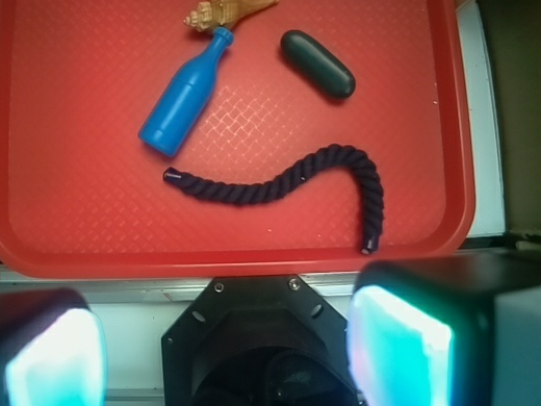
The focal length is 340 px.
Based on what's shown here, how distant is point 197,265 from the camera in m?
0.269

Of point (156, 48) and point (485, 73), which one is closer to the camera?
point (156, 48)

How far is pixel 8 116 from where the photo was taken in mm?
264

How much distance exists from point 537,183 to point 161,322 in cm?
34.1

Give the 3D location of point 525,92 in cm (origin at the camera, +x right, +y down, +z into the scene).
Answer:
(22.5, -9.6, 30.1)

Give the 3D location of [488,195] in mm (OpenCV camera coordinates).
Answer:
(201, -7, 327)

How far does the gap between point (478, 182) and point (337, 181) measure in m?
0.137

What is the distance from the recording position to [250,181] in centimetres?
28.9

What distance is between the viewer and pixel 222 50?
266 mm

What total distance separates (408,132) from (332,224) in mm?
105

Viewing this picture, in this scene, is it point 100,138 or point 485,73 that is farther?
point 485,73

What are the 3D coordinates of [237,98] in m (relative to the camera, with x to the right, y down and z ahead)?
(-0.027, -0.089, 0.289)

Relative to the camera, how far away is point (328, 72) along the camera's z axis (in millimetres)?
279

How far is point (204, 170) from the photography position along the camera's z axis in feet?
0.931

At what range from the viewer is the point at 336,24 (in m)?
0.304

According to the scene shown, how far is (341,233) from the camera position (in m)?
0.297

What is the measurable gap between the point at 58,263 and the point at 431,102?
34.7 centimetres

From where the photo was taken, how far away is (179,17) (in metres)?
0.285

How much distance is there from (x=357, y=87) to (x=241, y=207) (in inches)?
5.72

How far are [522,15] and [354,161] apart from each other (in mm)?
201
